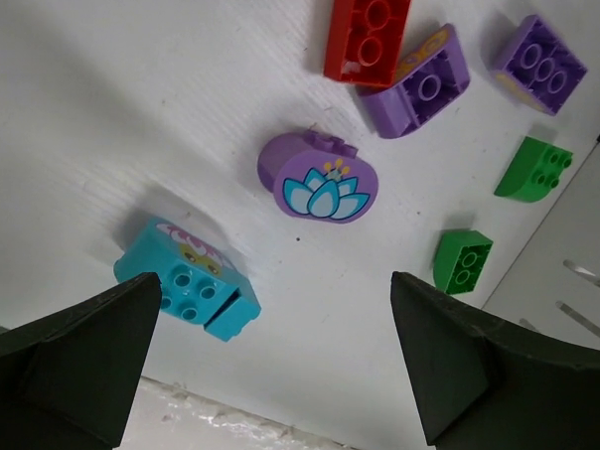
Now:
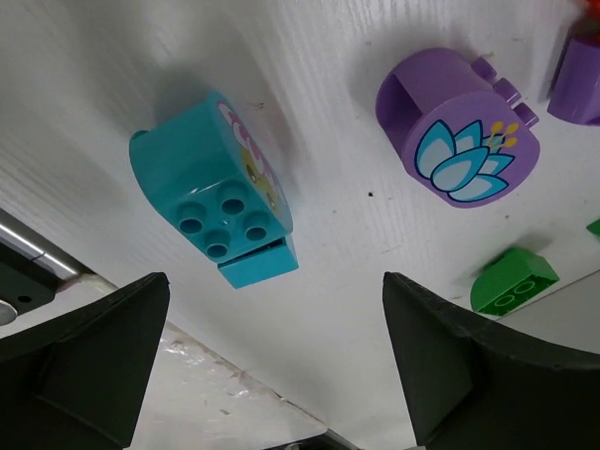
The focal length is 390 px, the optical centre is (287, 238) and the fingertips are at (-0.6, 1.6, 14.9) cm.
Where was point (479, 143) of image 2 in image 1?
[324, 179]
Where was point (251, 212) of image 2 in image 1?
[199, 280]
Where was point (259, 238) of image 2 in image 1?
[212, 295]
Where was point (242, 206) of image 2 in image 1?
[188, 278]
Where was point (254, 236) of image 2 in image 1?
[208, 295]
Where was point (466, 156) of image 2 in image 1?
[322, 190]
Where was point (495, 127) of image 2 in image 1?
[326, 167]
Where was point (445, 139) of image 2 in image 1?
[299, 187]
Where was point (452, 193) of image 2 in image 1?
[333, 215]
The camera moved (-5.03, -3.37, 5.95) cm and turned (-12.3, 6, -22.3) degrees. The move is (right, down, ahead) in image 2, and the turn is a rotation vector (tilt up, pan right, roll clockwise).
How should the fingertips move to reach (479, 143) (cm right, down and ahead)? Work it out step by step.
In image 1: (324, 179)
Lens distortion: small
Corrected for the turn = (324, 179) rotated by (12.3, -6, 22.3) degrees = (322, 104)
Parallax in x = 322 - 479 = -157 px
Pixels from centre = 322 - 287 = 35 px
Depth = (focal length * move right - pixels from centre * move ahead) / parallax = (390 * (-5.03) - 35 * 5.95) / (-157) = (-1961.7 - 208.25) / (-157) = -2169.95 / (-157) = 13.8 cm
Right of the camera = (x - centre x) * depth / focal length = (479 - 287) * 13.8 / 390 = 6.8 cm
Down from the camera = (y - centre y) * depth / focal length = (143 - 238) * 13.8 / 390 = -3.4 cm
From the fingertips = (right, down, depth) - fingertips = (6.8, -3.4, 13.8) - (-0.6, 1.6, 14.9) = (7.4, -5.0, -1.1) cm
Between the fingers? no
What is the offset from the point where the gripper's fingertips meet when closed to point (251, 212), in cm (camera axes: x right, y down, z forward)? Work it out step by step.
In image 1: (199, 280)
Lens distortion: small
Corrected for the turn = (199, 280) rotated by (12.3, -6, 22.3) degrees = (161, 152)
Parallax in x = 161 - 251 = -90 px
Pixels from centre = 161 - 287 = -126 px
Depth = (focal length * move right - pixels from centre * move ahead) / parallax = (390 * (-5.03) - (-126) * 5.95) / (-90) = (-1961.7 - (-749.7)) / (-90) = -1212 / (-90) = 13.5 cm
Right of the camera = (x - centre x) * depth / focal length = (251 - 287) * 13.5 / 390 = -1.2 cm
Down from the camera = (y - centre y) * depth / focal length = (212 - 238) * 13.5 / 390 = -0.9 cm
From the fingertips = (right, down, depth) - fingertips = (-1.2, -0.9, 13.5) - (-0.6, 1.6, 14.9) = (-0.6, -2.5, -1.4) cm
Between the fingers? no
